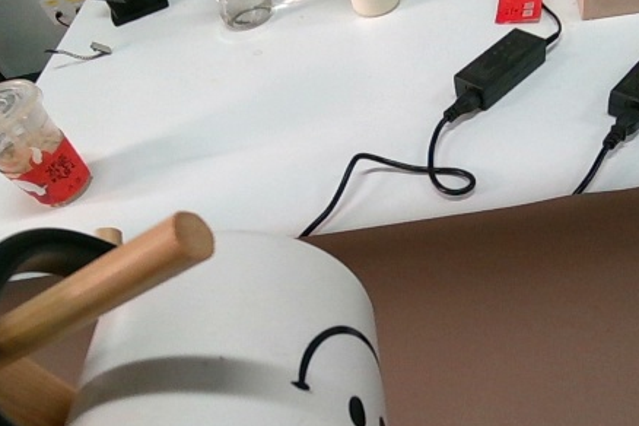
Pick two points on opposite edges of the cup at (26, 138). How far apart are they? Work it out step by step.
Real size: about 8.0 cm
Opposite edges: (3, 173), (46, 110)
Apparent size = sqrt((46 - 3)^2 + (173 - 110)^2) = 76 px
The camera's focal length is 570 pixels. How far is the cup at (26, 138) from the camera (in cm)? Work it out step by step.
Distance = focal length * real size / apparent size = 570 * 8.0 / 76 = 60.0 cm
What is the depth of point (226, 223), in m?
0.584
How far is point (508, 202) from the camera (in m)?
0.535
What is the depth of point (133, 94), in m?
0.762
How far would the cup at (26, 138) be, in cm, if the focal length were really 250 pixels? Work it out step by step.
Distance = focal length * real size / apparent size = 250 * 8.0 / 76 = 26.3 cm
